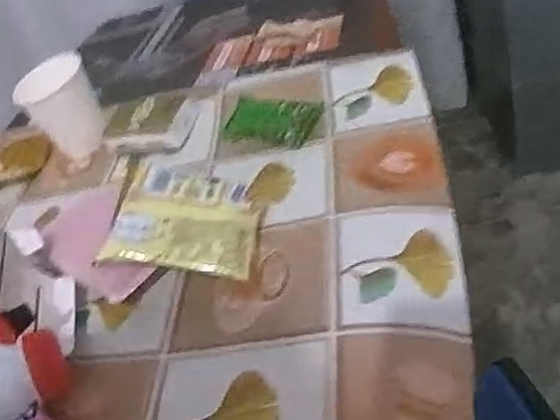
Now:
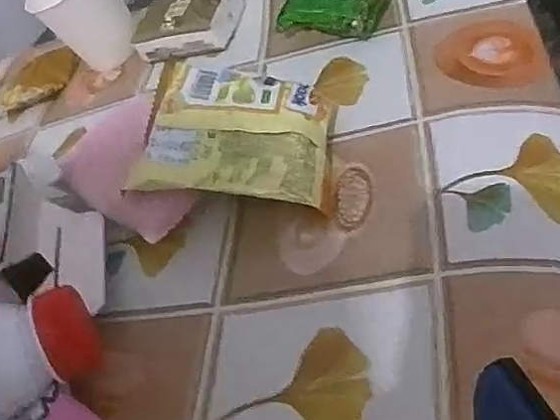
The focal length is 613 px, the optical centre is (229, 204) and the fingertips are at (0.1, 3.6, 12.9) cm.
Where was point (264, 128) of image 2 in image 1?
[208, 218]
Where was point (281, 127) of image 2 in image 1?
[221, 218]
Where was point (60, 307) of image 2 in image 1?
[43, 345]
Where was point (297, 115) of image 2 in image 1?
[234, 209]
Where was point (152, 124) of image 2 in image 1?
[118, 210]
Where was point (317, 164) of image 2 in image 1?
[247, 248]
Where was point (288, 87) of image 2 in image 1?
[228, 187]
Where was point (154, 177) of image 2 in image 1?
[118, 252]
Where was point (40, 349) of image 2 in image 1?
[27, 375]
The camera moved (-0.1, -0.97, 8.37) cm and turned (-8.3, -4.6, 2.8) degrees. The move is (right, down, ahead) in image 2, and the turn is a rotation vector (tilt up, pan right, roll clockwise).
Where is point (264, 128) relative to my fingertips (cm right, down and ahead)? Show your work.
Same point in image 1: (208, 218)
Lens distortion: small
Without the rotation = (208, 218) rotated by (8.3, 4.6, -2.8) degrees = (256, 129)
Disparity in x = 256 - 264 = -8 px, too small to triangulate
Estimated depth: about 30.8 cm
Right of the camera = (x - centre x) * depth / focal length = (264 - 229) * 30.8 / 613 = 1.8 cm
Down from the camera = (y - centre y) * depth / focal length = (128 - 204) * 30.8 / 613 = -3.8 cm
Offset = (right, down, depth) - fingertips = (1.8, -3.8, 30.8) - (0.1, 3.6, 12.9) = (1.7, -7.4, 17.9) cm
Would closing now pinch that exact spot? no
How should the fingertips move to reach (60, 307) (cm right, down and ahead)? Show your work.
Same point in image 1: (43, 345)
Lens distortion: too large to triangulate
Estimated depth: about 24.9 cm
Right of the camera: about -7.1 cm
Down from the camera: about 4.3 cm
Offset = (right, down, depth) - fingertips = (-7.1, 4.3, 24.9) - (0.1, 3.6, 12.9) = (-7.2, 0.7, 12.0) cm
Would closing now pinch that exact spot? no
